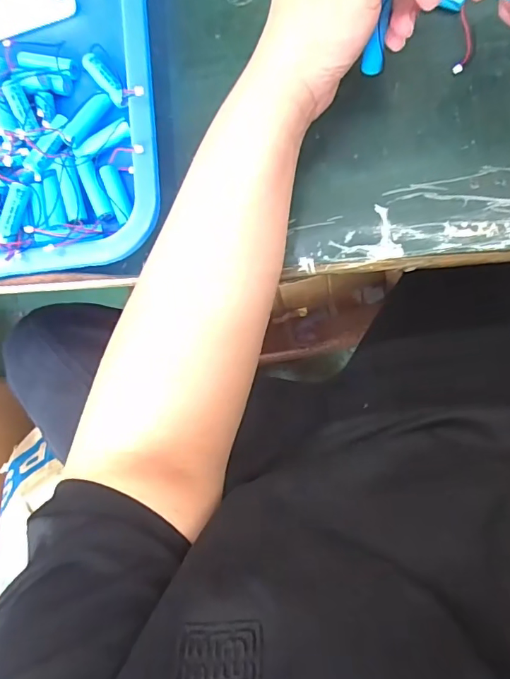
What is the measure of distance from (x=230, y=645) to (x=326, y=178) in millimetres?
298

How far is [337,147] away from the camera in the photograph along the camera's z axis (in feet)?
1.130

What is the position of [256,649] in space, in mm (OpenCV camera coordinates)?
(0, 138, 207)

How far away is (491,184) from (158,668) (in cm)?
34.9

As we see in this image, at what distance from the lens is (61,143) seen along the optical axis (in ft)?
1.176

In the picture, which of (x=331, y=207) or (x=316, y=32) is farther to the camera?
(x=331, y=207)

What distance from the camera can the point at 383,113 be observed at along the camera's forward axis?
0.343 m

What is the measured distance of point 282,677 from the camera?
191mm

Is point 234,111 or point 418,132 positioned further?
point 418,132

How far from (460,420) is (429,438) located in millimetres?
36

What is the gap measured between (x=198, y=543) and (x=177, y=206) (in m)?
0.206

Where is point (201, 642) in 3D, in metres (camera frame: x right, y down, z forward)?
(-0.024, 0.137, 0.210)

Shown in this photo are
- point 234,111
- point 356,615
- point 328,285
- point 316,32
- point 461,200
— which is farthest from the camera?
point 328,285

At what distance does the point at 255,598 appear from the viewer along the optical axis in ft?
0.749

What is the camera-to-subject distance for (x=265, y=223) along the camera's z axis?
294 millimetres

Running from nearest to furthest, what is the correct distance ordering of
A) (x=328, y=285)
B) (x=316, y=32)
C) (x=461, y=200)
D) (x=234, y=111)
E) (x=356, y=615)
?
1. (x=356, y=615)
2. (x=316, y=32)
3. (x=234, y=111)
4. (x=461, y=200)
5. (x=328, y=285)

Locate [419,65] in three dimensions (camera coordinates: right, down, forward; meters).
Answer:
(0.123, -0.203, 0.345)

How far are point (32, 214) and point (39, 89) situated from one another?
0.326 ft

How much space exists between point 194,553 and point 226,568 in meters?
0.022

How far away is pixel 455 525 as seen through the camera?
271 mm

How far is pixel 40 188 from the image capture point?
0.362 m

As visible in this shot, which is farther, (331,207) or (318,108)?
(331,207)

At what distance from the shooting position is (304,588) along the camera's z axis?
23.4 cm
